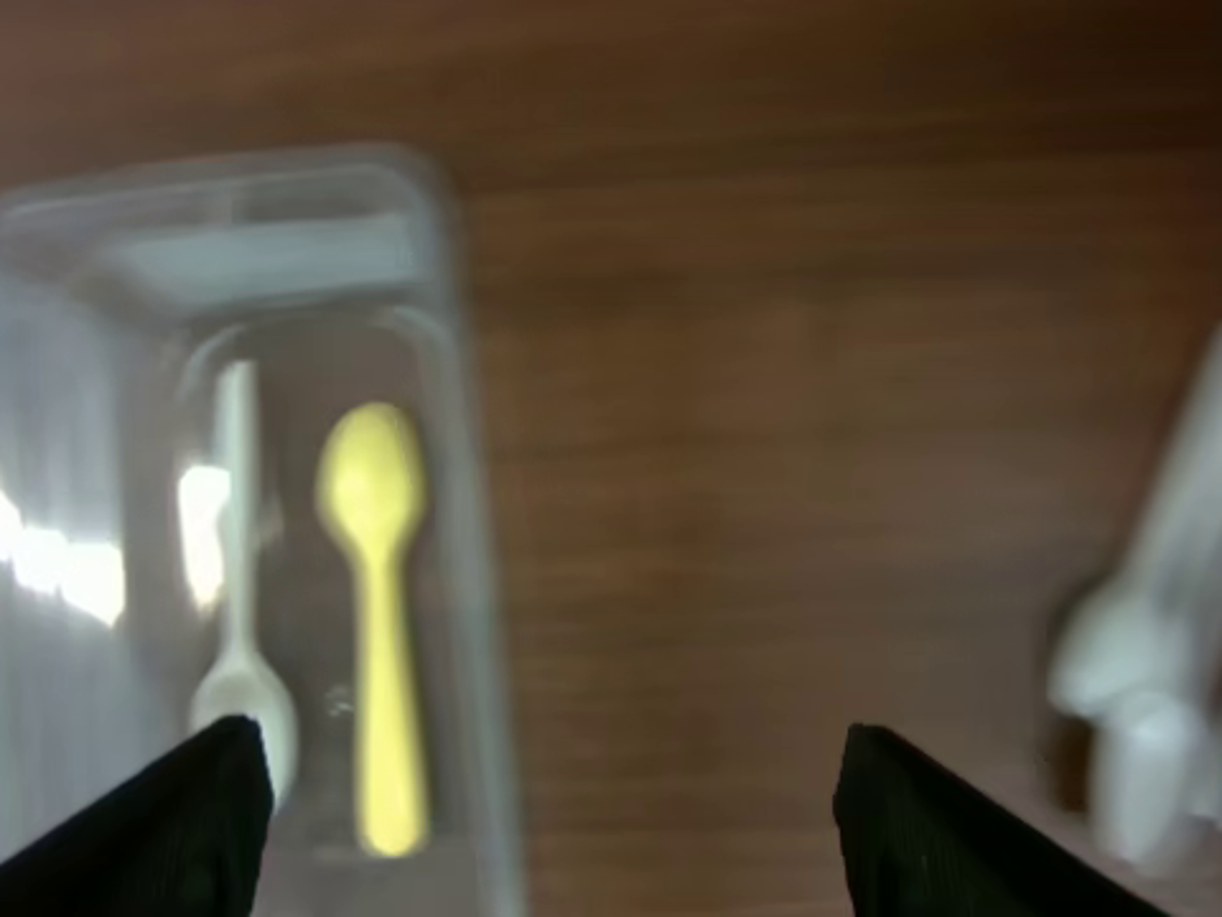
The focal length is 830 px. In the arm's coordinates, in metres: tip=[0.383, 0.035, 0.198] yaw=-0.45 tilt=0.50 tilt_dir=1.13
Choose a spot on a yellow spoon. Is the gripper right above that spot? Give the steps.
Yellow spoon: pixel (372, 497)
Going straight down, the gripper lands at: (554, 588)
Gap right in the image: about -0.064 m
Gap up in the image: about 0.032 m
Image right, in the arm's axes = (cos(yaw), sin(yaw)) = (cos(-0.45), sin(-0.45)) = (0.900, -0.435)
Image up, in the arm's axes = (-sin(yaw), cos(yaw)) = (0.435, 0.900)
Move = gap right * image right + gap up * image up = -0.064 * (0.900, -0.435) + 0.032 * (0.435, 0.900) = (-0.044, 0.057) m
Goal = tip + move = (0.383, 0.035) + (-0.044, 0.057) = (0.339, 0.092) m
Distance to move = sqrt((-0.044)^2 + 0.057^2) = 0.072 m
Lined up (within 0.02 m)? 0.072 >= 0.02, so no
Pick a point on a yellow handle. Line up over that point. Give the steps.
Yellow handle: pixel (390, 729)
Going straight down, the gripper lands at: (554, 588)
Gap right in the image: about -0.058 m
Gap up in the image: about -0.050 m
Image right, in the arm's axes = (cos(yaw), sin(yaw)) = (cos(-0.45), sin(-0.45)) = (0.900, -0.435)
Image up, in the arm's axes = (-sin(yaw), cos(yaw)) = (0.435, 0.900)
Move = gap right * image right + gap up * image up = -0.058 * (0.900, -0.435) + (-0.050) * (0.435, 0.900) = (-0.074, -0.020) m
Goal = tip + move = (0.383, 0.035) + (-0.074, -0.020) = (0.309, 0.015) m
Distance to move = sqrt((-0.074)^2 + (-0.020)^2) = 0.077 m
Lined up before moving (within 0.02 m)? 0.077 >= 0.02, so no
